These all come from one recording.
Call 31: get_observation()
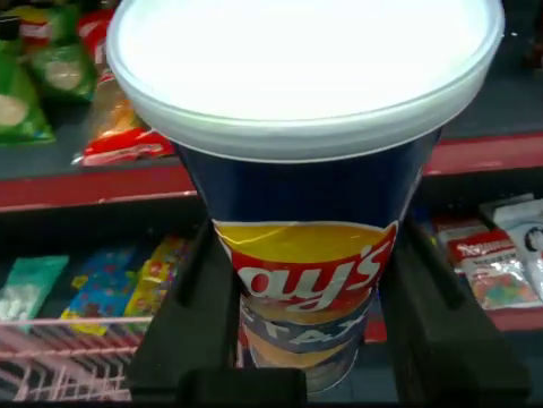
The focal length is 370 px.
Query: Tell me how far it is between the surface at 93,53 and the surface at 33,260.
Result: ~62.9 centimetres
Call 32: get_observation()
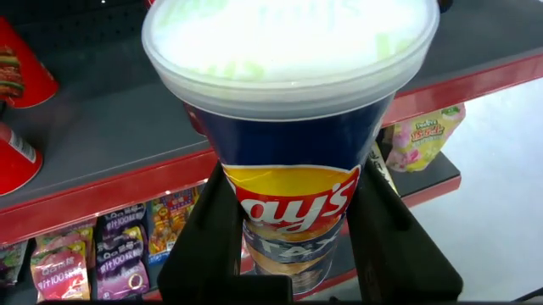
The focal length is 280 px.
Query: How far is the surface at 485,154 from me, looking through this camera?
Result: 147.9 centimetres or so.
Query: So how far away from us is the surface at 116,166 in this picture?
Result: 30.3 centimetres.
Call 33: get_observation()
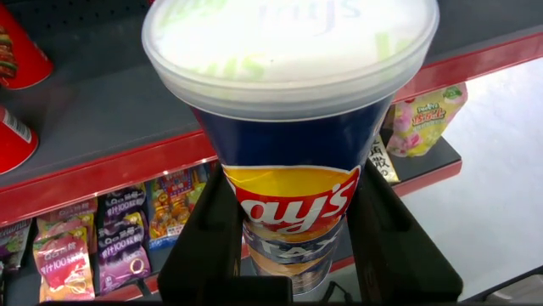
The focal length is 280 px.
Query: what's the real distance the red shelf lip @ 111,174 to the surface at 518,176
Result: Roughly 177.3 centimetres in a straight line.
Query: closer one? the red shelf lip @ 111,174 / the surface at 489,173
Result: The red shelf lip @ 111,174 is nearer.
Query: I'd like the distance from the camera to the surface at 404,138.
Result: About 71.4 centimetres.
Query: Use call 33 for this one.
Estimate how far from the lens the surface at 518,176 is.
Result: Maybe 135.7 centimetres.
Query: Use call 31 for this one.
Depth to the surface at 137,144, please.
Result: That's 48.0 centimetres.
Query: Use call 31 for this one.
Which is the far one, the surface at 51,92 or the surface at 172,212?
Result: Farther: the surface at 172,212
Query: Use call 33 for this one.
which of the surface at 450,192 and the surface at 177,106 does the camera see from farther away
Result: That would be the surface at 450,192.
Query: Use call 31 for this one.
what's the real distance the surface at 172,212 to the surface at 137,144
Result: They're about 47.7 centimetres apart.
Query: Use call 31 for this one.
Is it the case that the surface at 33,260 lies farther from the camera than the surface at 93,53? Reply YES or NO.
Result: YES.
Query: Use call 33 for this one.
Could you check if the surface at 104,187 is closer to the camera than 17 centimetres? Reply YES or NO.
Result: NO.
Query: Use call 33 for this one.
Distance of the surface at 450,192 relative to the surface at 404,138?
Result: It's about 81.0 centimetres.
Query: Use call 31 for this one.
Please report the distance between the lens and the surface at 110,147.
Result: About 48.4 centimetres.
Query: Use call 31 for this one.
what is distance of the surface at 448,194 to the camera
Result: Close to 89.1 centimetres.
